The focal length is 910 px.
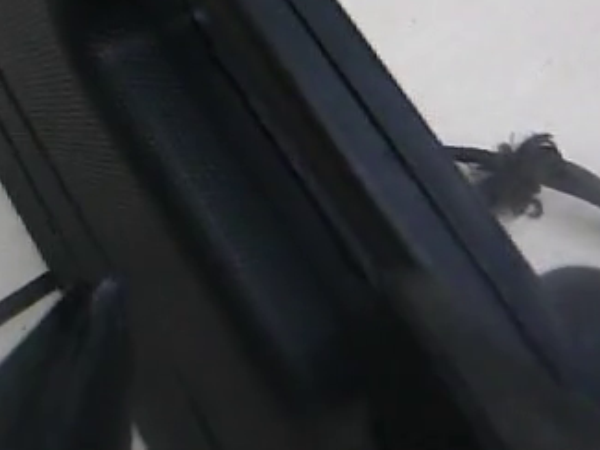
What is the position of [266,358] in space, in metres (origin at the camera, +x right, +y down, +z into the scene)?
(-0.006, 0.024, 0.168)

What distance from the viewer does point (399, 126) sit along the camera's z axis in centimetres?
15.2

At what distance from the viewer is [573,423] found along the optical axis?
0.088m

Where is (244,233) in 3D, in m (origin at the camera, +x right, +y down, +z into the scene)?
(-0.011, 0.002, 0.172)

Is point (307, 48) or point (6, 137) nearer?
point (307, 48)

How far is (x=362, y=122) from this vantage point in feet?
0.496

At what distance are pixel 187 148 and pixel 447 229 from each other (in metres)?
0.057

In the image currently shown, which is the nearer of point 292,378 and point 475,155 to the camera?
point 292,378

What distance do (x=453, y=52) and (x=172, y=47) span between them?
0.273 metres

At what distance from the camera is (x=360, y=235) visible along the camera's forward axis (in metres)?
0.154

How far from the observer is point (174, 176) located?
176 millimetres

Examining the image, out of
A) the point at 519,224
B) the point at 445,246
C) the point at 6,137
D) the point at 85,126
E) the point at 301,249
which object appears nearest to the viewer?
the point at 445,246

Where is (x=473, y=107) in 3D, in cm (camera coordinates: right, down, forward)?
(8.0, -5.5, 42.5)

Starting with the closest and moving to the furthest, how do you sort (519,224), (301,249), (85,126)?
(301,249), (85,126), (519,224)

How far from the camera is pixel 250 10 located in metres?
0.156

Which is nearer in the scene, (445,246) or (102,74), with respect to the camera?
(445,246)

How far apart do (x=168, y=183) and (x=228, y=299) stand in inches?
1.02

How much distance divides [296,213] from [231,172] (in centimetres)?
1.5

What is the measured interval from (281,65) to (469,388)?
77mm

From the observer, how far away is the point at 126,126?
183 millimetres

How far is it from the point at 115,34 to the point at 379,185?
72mm

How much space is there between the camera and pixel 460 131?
16.44 inches

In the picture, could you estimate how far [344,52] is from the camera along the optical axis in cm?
15.5
